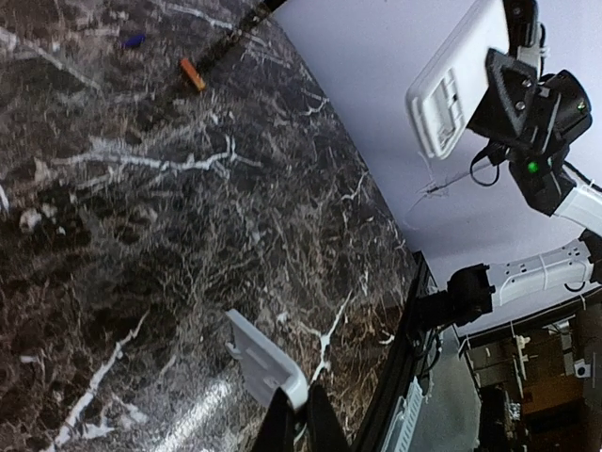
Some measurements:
Point (279, 133) has a depth from the camera of 17 inches.
Point (28, 294) has a depth from the camera of 5 inches.
Point (120, 247) has a depth from the camera of 8 inches.
Point (164, 98) has a depth from the camera of 11 inches.
